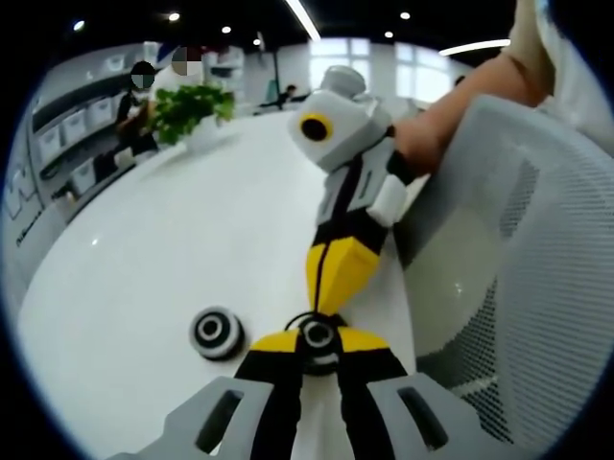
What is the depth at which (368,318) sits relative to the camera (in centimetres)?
14.9

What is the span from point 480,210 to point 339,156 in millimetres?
138

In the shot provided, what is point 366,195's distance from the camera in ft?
0.42

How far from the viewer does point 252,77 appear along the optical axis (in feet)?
11.66

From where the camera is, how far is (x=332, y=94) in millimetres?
130

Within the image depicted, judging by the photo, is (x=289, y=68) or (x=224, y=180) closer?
(x=224, y=180)

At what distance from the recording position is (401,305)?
0.16 m

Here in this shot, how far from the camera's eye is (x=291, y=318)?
15.3 centimetres

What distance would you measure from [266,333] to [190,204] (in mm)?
284

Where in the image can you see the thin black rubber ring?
(298, 319)

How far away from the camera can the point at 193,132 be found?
57.6 centimetres

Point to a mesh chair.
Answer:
[537, 288]

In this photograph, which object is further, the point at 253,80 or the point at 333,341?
the point at 253,80

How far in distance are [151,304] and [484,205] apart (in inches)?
13.46

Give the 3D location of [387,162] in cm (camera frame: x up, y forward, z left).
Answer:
(5.0, 12.8, -4.9)

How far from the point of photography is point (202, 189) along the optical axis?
1.182 ft

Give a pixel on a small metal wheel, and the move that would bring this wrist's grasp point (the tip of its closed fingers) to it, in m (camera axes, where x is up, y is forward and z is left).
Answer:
[317, 335], offset (-0.009, 0.011, 0.002)

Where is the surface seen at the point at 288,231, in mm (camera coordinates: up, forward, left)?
(5, 239, 32)

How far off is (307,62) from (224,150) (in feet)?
15.34

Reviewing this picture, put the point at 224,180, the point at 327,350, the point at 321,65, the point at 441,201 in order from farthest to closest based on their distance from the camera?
the point at 321,65
the point at 224,180
the point at 441,201
the point at 327,350
